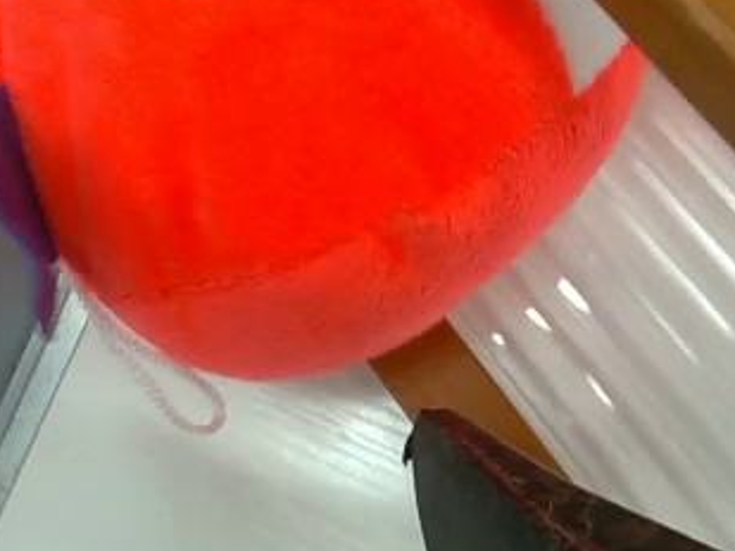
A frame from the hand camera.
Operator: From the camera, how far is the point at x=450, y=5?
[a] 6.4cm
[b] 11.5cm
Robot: b
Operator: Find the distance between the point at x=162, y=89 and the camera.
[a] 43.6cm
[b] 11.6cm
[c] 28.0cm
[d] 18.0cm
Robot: b
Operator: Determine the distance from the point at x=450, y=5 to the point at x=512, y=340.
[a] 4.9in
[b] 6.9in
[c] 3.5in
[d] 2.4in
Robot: a
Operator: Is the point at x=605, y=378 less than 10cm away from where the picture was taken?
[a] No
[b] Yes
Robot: a
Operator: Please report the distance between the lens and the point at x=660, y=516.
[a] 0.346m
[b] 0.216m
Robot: b
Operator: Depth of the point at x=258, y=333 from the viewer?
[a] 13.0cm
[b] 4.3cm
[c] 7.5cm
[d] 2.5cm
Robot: a
